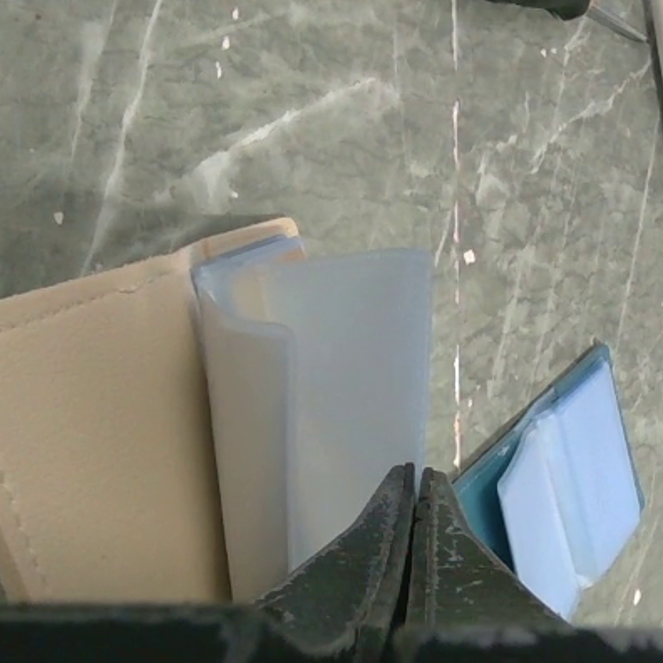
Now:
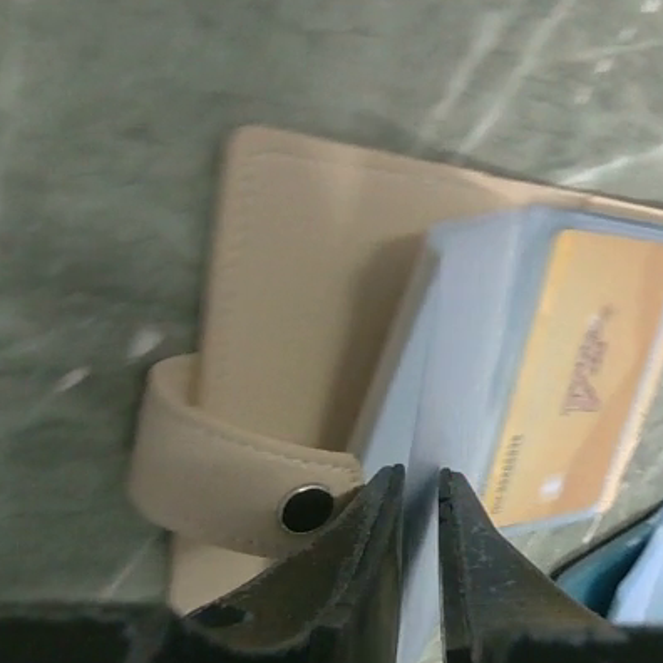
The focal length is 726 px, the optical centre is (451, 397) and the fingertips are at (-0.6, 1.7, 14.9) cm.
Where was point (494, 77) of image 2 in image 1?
[119, 72]
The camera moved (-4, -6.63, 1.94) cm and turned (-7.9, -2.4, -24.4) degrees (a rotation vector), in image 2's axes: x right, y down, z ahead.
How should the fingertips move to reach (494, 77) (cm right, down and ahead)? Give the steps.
Same point in image 1: (119, 72)
Lens distortion: small
Without the rotation = (119, 72) rotated by (7.9, 2.4, 24.4) degrees = (323, -162)
Disparity in y = -162 − 77 = -239 px
Pixels from centre = -162 − 397 = -559 px
Depth = (focal length × move down − pixels from centre × move ahead) ÷ disparity = (726 × (-6.63) − (-559) × 1.94) ÷ (-239) = (-4813.38 − (-1084.46)) ÷ (-239) = -3728.92 ÷ (-239) = 15.6 cm
Right of the camera = (x − centre x) × depth ÷ focal length = (494 − 451) × 15.6 ÷ 726 = 0.9 cm
Down from the camera = (y − centre y) × depth ÷ focal length = (77 − 397) × 15.6 ÷ 726 = -6.9 cm
From the fingertips = (right, down, depth) − fingertips = (0.9, -6.9, 15.6) − (-0.6, 1.7, 14.9) = (1.5, -8.6, 0.7) cm
Between the fingers? no
